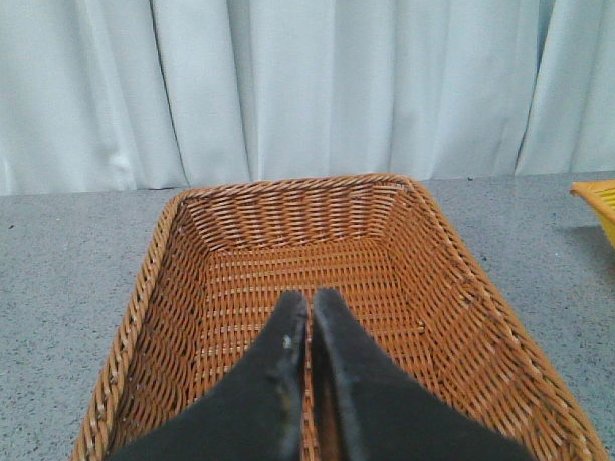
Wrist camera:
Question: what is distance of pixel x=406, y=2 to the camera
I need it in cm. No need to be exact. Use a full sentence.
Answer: The estimated depth of pixel x=406, y=2 from the camera is 56 cm.

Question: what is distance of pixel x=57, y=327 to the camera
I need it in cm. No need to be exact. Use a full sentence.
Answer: The estimated depth of pixel x=57, y=327 from the camera is 41 cm.

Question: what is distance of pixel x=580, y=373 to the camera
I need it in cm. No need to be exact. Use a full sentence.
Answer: The estimated depth of pixel x=580, y=373 from the camera is 36 cm.

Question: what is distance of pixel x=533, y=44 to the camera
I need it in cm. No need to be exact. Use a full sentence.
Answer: The estimated depth of pixel x=533, y=44 from the camera is 56 cm.

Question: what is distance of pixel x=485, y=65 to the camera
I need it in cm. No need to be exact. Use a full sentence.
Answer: The estimated depth of pixel x=485, y=65 from the camera is 55 cm.

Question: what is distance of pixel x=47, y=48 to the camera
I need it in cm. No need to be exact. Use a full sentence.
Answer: The estimated depth of pixel x=47, y=48 from the camera is 54 cm.

